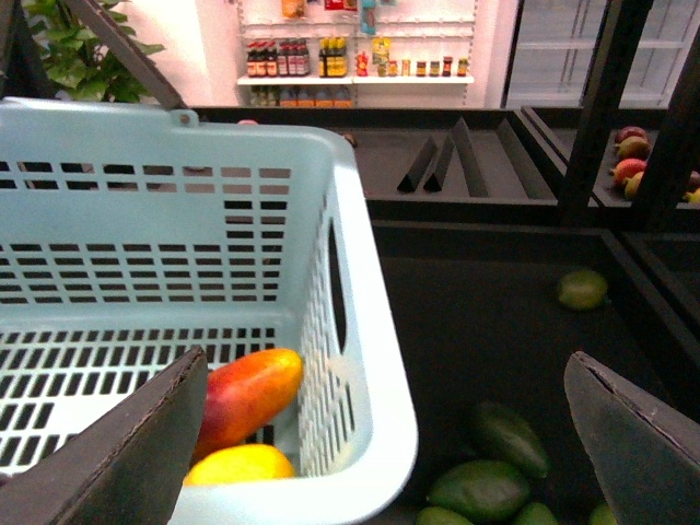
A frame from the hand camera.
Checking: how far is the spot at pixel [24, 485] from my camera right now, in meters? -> It's about 0.061 m away.
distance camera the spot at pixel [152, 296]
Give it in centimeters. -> I'd say 41.5 cm.
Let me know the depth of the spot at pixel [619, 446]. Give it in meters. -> It's roughly 0.082 m from the lens.
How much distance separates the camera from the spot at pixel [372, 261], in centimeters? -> Around 23.5 cm.
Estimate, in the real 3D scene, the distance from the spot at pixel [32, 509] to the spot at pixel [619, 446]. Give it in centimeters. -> 9.7 cm
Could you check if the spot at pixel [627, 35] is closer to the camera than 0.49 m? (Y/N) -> N.
